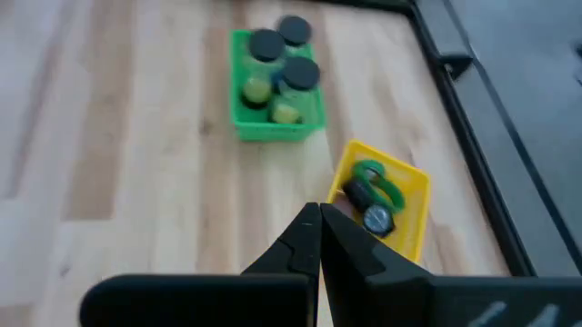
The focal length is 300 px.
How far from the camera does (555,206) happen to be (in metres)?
1.689

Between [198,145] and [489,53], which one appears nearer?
[198,145]

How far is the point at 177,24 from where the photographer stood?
0.448 m

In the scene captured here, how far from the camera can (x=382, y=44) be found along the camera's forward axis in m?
0.544

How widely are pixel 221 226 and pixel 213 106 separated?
6.47 inches

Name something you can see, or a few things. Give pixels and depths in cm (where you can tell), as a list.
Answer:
- green ring (375,177)
- black watch (364,194): 35.7 cm
- green basket (274,129): 36.3 cm
- yellow basket (417,222): 35.2 cm

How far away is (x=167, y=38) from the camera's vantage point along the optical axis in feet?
1.415

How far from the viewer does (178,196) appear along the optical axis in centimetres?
33.6

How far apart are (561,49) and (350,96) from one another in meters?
3.076

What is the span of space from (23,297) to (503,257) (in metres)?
0.552

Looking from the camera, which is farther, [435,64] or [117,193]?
[435,64]

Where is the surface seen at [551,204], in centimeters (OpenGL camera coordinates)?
(152.0, -23.7, -170.9)

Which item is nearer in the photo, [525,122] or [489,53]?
[525,122]

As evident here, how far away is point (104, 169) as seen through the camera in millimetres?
330

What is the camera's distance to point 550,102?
2112 mm

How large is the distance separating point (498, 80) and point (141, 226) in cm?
251.0

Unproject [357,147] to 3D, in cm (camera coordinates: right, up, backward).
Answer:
(8.4, 2.1, -37.2)

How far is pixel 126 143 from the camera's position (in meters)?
0.348
